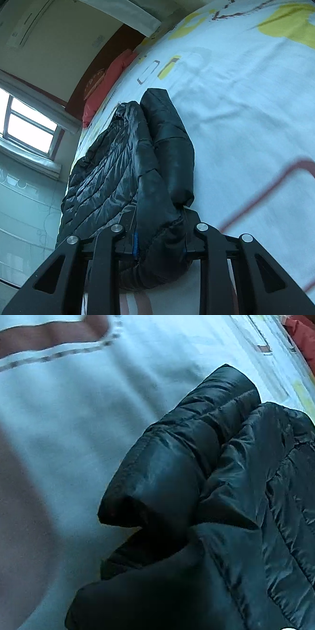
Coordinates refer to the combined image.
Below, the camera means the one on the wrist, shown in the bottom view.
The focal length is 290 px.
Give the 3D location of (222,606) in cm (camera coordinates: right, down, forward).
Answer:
(1.7, 3.5, 7.1)

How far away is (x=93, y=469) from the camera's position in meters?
0.16

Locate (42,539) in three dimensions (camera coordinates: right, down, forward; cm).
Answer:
(-5.3, 2.8, 12.4)

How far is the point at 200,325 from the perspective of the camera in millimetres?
347

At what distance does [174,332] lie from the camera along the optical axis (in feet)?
0.93

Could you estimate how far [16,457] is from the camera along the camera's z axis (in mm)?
128

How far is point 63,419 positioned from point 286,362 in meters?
0.75

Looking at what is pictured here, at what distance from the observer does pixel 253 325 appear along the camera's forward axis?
60.4 cm

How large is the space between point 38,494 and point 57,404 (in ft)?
0.17

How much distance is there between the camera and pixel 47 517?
0.13m

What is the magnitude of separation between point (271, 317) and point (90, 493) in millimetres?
1110

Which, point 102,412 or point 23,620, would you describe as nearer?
point 23,620

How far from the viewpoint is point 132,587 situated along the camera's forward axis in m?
0.07

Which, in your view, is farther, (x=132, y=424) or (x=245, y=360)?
(x=245, y=360)

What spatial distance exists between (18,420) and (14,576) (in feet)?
0.24

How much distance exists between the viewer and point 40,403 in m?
0.15

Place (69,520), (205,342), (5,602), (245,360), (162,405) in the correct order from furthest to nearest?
(245,360) → (205,342) → (162,405) → (69,520) → (5,602)
